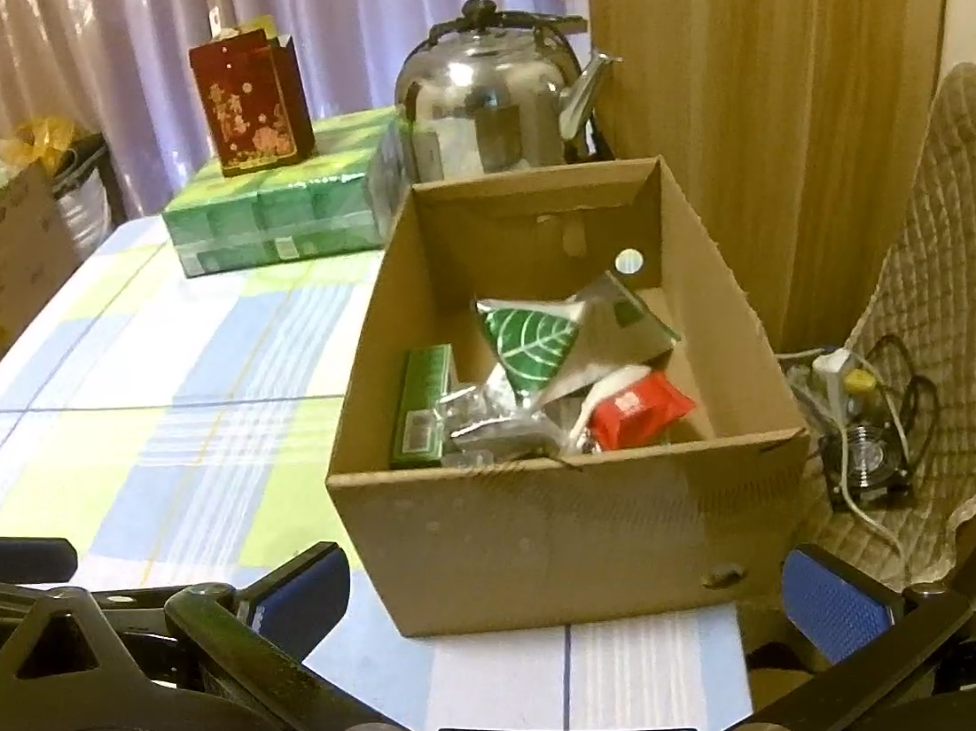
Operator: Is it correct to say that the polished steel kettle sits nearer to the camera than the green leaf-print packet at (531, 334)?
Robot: no
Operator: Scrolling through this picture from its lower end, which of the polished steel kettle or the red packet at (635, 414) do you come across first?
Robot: the red packet
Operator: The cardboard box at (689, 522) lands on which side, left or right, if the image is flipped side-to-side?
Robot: left
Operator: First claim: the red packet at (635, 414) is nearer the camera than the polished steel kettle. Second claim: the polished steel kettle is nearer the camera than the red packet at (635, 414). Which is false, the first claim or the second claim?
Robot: the second claim
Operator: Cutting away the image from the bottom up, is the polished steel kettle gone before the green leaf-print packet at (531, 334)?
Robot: no
